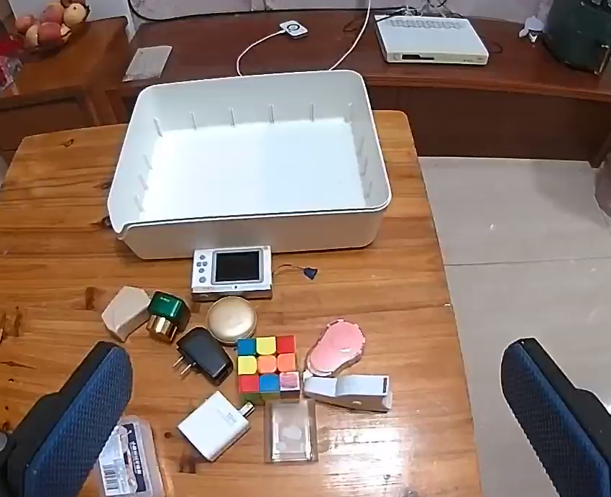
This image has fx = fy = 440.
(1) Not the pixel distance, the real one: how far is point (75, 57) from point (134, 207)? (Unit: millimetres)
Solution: 871mm
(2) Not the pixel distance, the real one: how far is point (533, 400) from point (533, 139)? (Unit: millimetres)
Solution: 1503mm
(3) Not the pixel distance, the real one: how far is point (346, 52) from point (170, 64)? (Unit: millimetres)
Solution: 524mm
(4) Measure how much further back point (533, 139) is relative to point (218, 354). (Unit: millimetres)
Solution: 919mm
